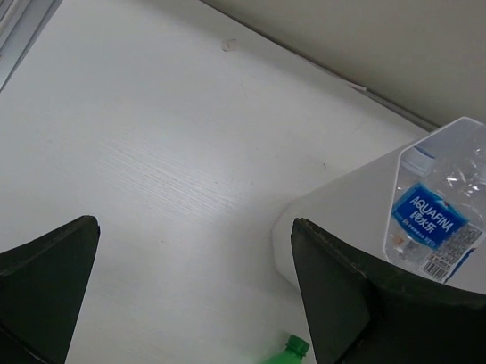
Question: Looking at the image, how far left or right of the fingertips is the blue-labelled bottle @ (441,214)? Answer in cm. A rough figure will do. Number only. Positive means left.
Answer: -22

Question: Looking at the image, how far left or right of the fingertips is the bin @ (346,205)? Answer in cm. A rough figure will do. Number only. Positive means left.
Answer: -15

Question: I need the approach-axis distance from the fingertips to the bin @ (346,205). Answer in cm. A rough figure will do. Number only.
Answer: 13

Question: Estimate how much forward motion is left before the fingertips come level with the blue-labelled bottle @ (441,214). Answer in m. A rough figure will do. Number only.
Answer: 0.10

